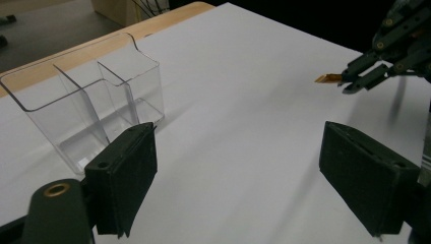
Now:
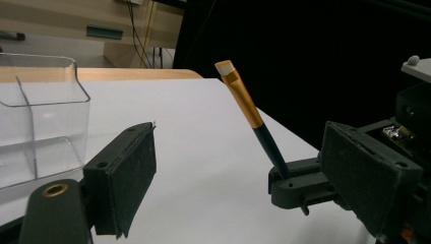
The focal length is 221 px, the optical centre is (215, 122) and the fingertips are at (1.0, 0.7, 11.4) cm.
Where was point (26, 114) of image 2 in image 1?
[127, 87]
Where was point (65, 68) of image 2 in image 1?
[125, 42]
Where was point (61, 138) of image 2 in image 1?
[138, 100]
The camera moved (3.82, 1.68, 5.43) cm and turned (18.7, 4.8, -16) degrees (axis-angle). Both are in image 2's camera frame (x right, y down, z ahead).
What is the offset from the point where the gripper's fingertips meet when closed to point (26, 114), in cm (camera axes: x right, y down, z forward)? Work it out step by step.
In image 1: (127, 87)
Lens distortion: small
Corrected for the turn = (127, 87) rotated by (-18.7, -4.8, 16) degrees = (110, 133)
Disparity in x = 110 − 26 = 84 px
Pixels from centre = 110 − 215 = -105 px
Depth = (focal length × move right − pixels from centre × move ahead) ÷ disparity = (221 × 3.82 − (-105) × 5.43) ÷ 84 = (844.22 − (-570.15)) ÷ 84 = 1414.37 ÷ 84 = 16.8 cm
Right of the camera = (x − centre x) × depth ÷ focal length = (26 − 215) × 16.8 ÷ 221 = -14.4 cm
Down from the camera = (y − centre y) × depth ÷ focal length = (114 − 122) × 16.8 ÷ 221 = -0.6 cm
From the fingertips = (right, down, depth) − fingertips = (-14.4, -0.6, 16.8) − (1.0, 0.7, 11.4) = (-15.4, -1.3, 5.4) cm
Between the fingers? no
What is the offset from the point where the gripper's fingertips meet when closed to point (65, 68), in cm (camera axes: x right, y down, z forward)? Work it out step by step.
In image 1: (125, 42)
Lens distortion: small
Corrected for the turn = (125, 42) rotated by (-18.7, -4.8, 16) degrees = (126, 92)
Disparity in x = 126 − 65 = 61 px
Pixels from centre = 126 − 215 = -89 px
Depth = (focal length × move right − pixels from centre × move ahead) ÷ disparity = (221 × 3.82 − (-89) × 5.43) ÷ 61 = (844.22 − (-483.27)) ÷ 61 = 1327.49 ÷ 61 = 21.8 cm
Right of the camera ≈ -15.0 cm
Down from the camera ≈ -5.3 cm
From the fingertips = (right, down, depth) − fingertips = (-15.0, -5.3, 21.8) − (1.0, 0.7, 11.4) = (-16.0, -6.0, 10.4) cm
Between the fingers? no
